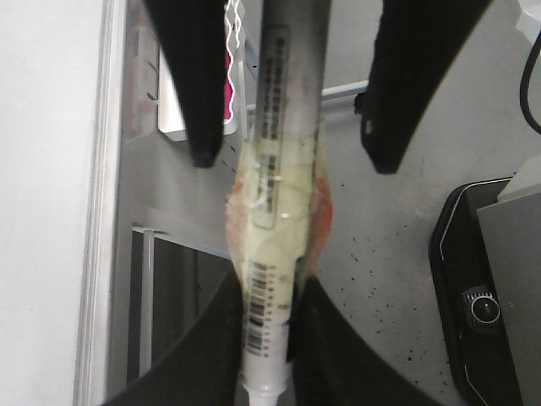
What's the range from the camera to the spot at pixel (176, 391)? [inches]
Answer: 2.5
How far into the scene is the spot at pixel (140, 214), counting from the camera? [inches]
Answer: 14.9
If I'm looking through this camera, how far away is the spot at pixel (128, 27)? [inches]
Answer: 13.1
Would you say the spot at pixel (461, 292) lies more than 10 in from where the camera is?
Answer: Yes
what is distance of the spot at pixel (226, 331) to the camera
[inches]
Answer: 3.2
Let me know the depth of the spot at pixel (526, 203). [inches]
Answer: 24.4
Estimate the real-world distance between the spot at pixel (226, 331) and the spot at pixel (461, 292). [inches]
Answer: 34.0
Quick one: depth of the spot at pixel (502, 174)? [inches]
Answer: 39.9
